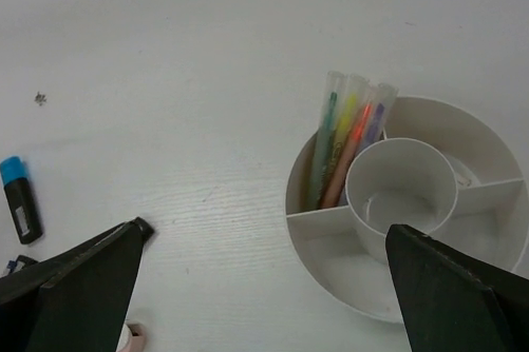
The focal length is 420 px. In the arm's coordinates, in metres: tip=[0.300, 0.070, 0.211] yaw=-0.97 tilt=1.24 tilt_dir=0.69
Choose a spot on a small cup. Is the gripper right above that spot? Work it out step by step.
Small cup: pixel (399, 181)
Spot straight below the gripper: (314, 276)
Gap right in the picture ~ 0.060 m
Gap up in the picture ~ 0.074 m
Picture right, in the arm's axes = (cos(yaw), sin(yaw)) = (cos(-0.97), sin(-0.97)) = (0.565, -0.825)
Picture up, in the arm's axes = (-sin(yaw), cos(yaw)) = (0.825, 0.565)
Move = gap right * picture right + gap up * picture up = 0.060 * (0.565, -0.825) + 0.074 * (0.825, 0.565) = (0.095, -0.008) m
Goal = tip + move = (0.300, 0.070) + (0.095, -0.008) = (0.395, 0.062) m
Length of the move = sqrt(0.095**2 + (-0.008)**2) = 0.095 m
Lined up (within 0.02 m)? 0.095 >= 0.02, so no
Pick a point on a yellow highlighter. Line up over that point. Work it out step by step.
Yellow highlighter: pixel (357, 97)
Spot straight below the gripper: (314, 276)
Gap right in the picture ~ 0.037 m
Gap up in the picture ~ 0.108 m
Picture right, in the arm's axes = (cos(yaw), sin(yaw)) = (cos(-0.97), sin(-0.97)) = (0.565, -0.825)
Picture up, in the arm's axes = (-sin(yaw), cos(yaw)) = (0.825, 0.565)
Move = gap right * picture right + gap up * picture up = 0.037 * (0.565, -0.825) + 0.108 * (0.825, 0.565) = (0.110, 0.030) m
Goal = tip + move = (0.300, 0.070) + (0.110, 0.030) = (0.410, 0.100) m
Length of the move = sqrt(0.110**2 + 0.030**2) = 0.114 m
Lined up to begin with (within 0.02 m)? 0.114 >= 0.02, so no
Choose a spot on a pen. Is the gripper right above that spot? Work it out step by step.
Pen: pixel (324, 134)
Spot straight below the gripper: (314, 276)
Gap right in the picture ~ 0.012 m
Gap up in the picture ~ 0.095 m
Picture right, in the arm's axes = (cos(yaw), sin(yaw)) = (cos(-0.97), sin(-0.97)) = (0.565, -0.825)
Picture up, in the arm's axes = (-sin(yaw), cos(yaw)) = (0.825, 0.565)
Move = gap right * picture right + gap up * picture up = 0.012 * (0.565, -0.825) + 0.095 * (0.825, 0.565) = (0.085, 0.044) m
Goal = tip + move = (0.300, 0.070) + (0.085, 0.044) = (0.385, 0.114) m
Length of the move = sqrt(0.085**2 + 0.044**2) = 0.096 m
Lined up (within 0.02 m)? 0.096 >= 0.02, so no
